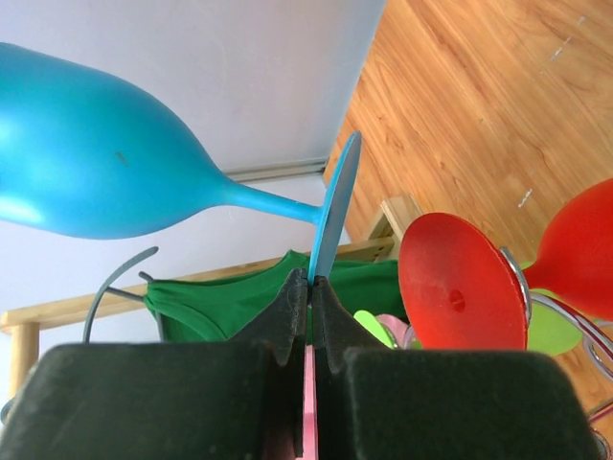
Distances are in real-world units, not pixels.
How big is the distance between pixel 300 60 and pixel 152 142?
0.610 meters

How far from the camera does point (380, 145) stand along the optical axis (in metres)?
0.657

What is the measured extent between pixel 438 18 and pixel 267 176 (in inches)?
20.65

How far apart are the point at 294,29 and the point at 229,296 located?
1.527 ft

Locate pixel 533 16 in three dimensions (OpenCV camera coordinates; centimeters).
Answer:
(21.8, -21.3, 36.4)

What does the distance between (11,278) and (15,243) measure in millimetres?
65

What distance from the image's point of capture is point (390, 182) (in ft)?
2.138

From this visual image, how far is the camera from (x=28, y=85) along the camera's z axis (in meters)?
0.141

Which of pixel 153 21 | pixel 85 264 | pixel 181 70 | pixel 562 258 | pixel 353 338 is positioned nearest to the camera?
pixel 353 338

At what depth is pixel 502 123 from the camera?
0.419m

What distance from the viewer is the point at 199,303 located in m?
0.446

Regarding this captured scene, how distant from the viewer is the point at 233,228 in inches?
32.72

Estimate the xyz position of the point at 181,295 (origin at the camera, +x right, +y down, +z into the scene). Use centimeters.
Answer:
(-15.2, 7.2, 43.4)

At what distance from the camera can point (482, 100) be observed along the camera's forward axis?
439mm

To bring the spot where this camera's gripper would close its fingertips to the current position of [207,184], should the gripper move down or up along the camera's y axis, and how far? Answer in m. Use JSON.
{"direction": "up", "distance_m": 0.040}

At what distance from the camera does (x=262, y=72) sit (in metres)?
0.684

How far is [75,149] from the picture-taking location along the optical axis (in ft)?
0.468

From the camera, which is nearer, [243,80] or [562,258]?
[562,258]

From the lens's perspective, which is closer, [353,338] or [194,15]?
[353,338]

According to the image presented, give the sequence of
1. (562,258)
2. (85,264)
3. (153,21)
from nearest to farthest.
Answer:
(562,258) → (153,21) → (85,264)

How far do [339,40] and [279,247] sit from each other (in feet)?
1.414

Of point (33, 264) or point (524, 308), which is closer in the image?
point (524, 308)

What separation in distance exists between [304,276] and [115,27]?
57.9 centimetres

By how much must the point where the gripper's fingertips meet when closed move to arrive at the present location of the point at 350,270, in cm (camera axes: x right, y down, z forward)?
(5.2, 3.2, 36.4)

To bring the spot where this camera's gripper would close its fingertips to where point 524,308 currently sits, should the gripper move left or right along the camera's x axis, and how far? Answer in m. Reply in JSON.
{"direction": "right", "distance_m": 0.069}

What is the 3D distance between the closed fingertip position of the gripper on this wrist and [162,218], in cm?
7.1

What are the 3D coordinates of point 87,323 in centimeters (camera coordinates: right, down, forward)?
(-24.9, 9.9, 41.0)
